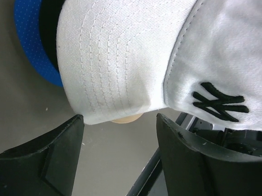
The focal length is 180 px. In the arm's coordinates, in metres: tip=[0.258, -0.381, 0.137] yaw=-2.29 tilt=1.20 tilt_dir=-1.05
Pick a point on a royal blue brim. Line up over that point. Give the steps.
Royal blue brim: at (31, 36)
Where the gripper would land: (114, 118)
Error right in the picture: about -0.060 m
Error up in the picture: about 0.083 m
Picture right, in the arm's axes = (cos(yaw), sin(yaw)) = (cos(-2.29), sin(-2.29)) = (-0.659, -0.752)
Picture up, in the arm's axes = (-sin(yaw), cos(yaw)) = (0.752, -0.659)
Move = error right * picture right + error up * picture up = -0.060 * (-0.659, -0.752) + 0.083 * (0.752, -0.659) = (0.102, -0.010) m
New position = tip + move = (0.258, -0.381) + (0.102, -0.010) = (0.360, -0.391) m
Distance to move = sqrt(0.102^2 + (-0.010)^2) = 0.102 m
Lined up to begin with (within 0.02 m)? 0.102 >= 0.02, so no
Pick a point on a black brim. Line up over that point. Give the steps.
Black brim: at (49, 22)
Where the gripper would land: (114, 118)
Error right in the picture: about -0.052 m
Error up in the picture: about 0.088 m
Picture right, in the arm's axes = (cos(yaw), sin(yaw)) = (cos(-2.29), sin(-2.29)) = (-0.659, -0.752)
Picture up, in the arm's axes = (-sin(yaw), cos(yaw)) = (0.752, -0.659)
Move = error right * picture right + error up * picture up = -0.052 * (-0.659, -0.752) + 0.088 * (0.752, -0.659) = (0.100, -0.019) m
New position = tip + move = (0.258, -0.381) + (0.100, -0.019) = (0.358, -0.400) m
Distance to move = sqrt(0.100^2 + (-0.019)^2) = 0.102 m
Lined up to begin with (within 0.02 m)? 0.102 >= 0.02, so no
